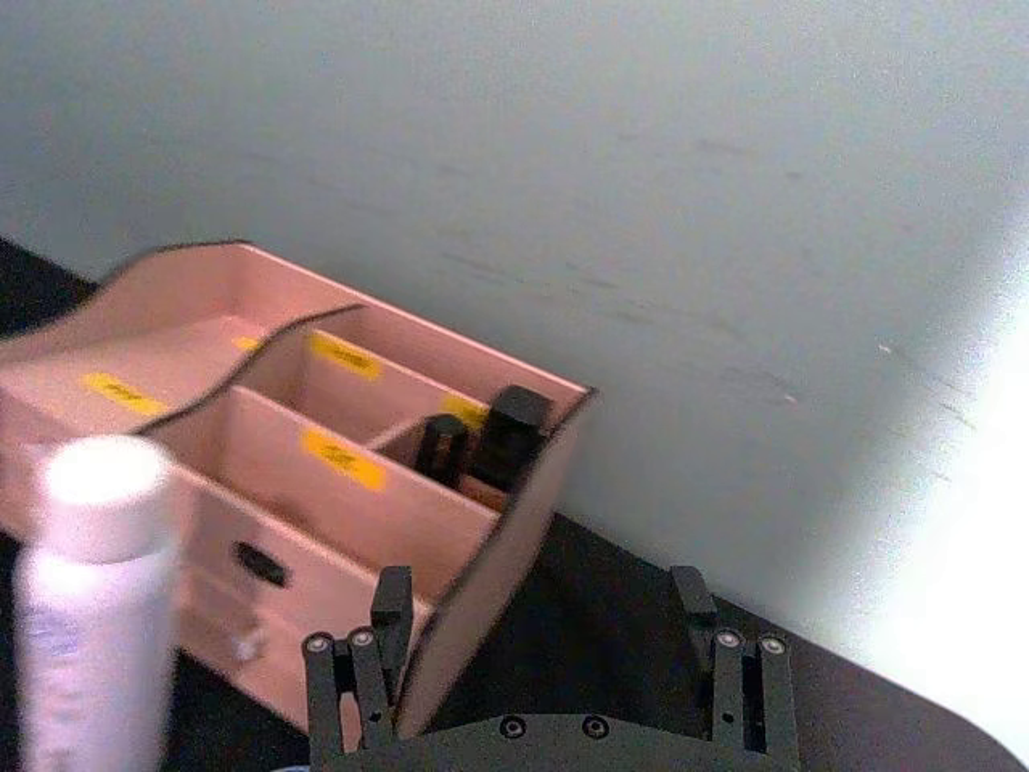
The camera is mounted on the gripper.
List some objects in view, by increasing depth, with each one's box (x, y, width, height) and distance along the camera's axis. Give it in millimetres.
1. white bottle: [14, 436, 164, 336]; 191 mm
2. pink desk organizer: [0, 243, 593, 492]; 389 mm

